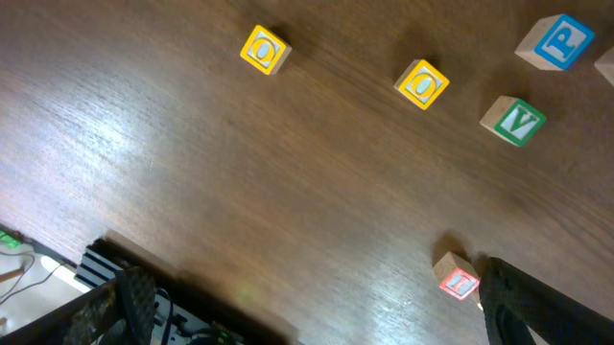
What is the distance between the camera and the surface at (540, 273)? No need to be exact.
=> About 33 centimetres.
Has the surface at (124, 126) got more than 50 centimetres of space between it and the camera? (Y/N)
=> N.
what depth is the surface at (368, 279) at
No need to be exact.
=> About 36 centimetres.
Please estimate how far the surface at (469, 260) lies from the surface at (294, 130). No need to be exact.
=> About 23 centimetres.
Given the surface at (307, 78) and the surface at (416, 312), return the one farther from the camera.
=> The surface at (416, 312).
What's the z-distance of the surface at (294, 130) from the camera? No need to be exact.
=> About 31 centimetres.
